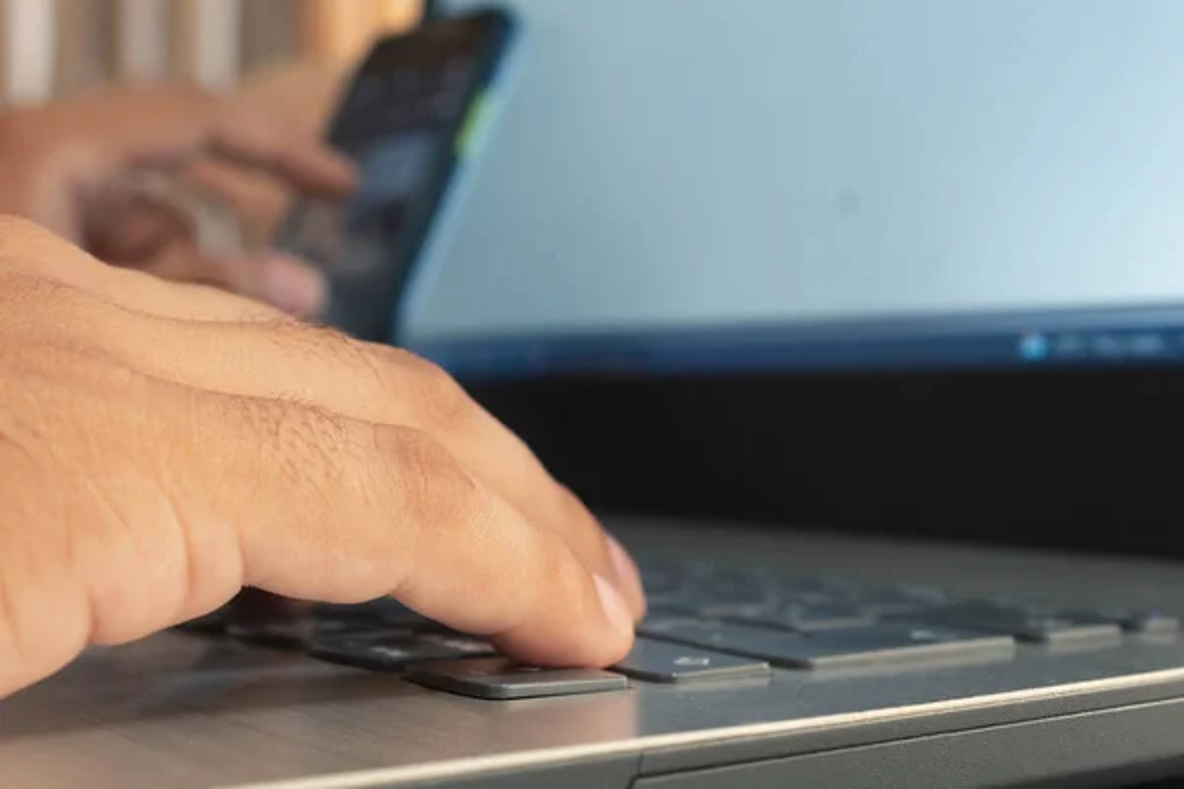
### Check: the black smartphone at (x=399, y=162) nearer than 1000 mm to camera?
yes

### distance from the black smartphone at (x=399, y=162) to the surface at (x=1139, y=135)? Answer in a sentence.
They're about 277 mm apart.

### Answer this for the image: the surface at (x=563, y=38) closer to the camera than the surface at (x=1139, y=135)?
no

